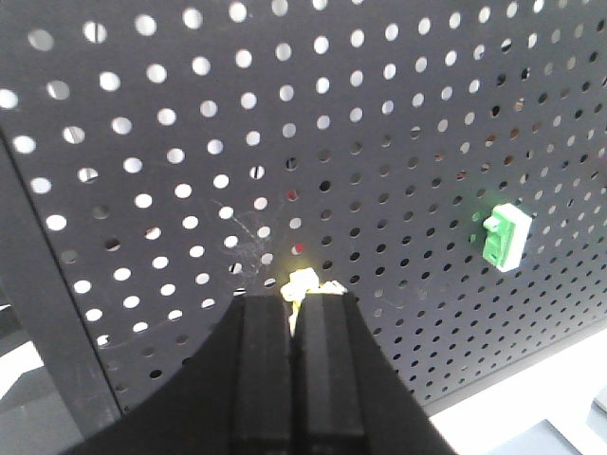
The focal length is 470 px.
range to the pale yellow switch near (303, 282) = 23.3 cm.
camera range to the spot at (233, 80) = 17.7 cm.
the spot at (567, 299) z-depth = 36.4 cm.
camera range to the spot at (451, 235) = 26.6 cm.
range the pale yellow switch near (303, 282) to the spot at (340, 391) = 15.8 cm.
